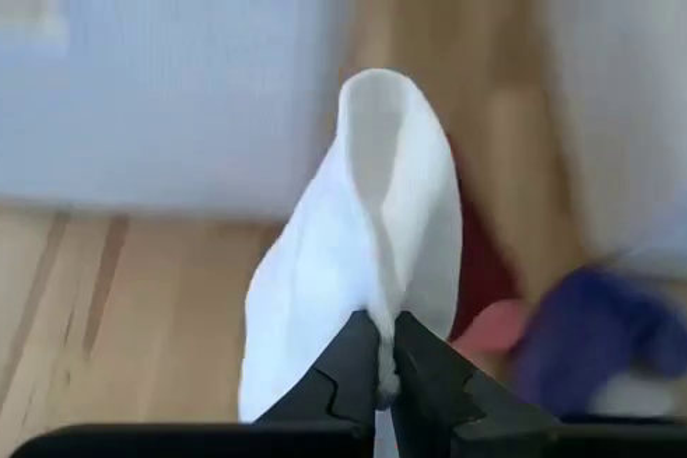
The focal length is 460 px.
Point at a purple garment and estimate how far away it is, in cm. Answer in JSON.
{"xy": [605, 327], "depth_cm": 28.0}
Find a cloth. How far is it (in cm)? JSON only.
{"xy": [364, 251], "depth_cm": 10.6}
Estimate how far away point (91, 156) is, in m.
0.244
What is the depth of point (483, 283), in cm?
31.0
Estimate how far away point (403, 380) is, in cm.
8.2
